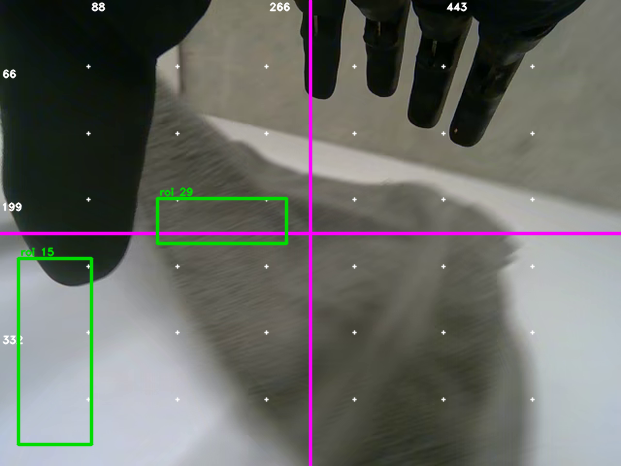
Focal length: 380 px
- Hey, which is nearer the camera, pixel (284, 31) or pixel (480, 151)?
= pixel (480, 151)
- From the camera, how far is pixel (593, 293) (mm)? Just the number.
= 433
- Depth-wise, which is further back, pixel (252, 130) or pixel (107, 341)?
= pixel (252, 130)
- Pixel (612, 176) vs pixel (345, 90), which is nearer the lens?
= pixel (612, 176)
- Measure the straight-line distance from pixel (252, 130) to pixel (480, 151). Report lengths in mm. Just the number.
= 467
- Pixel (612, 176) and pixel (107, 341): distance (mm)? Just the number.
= 711
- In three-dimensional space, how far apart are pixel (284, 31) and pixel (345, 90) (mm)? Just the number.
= 179
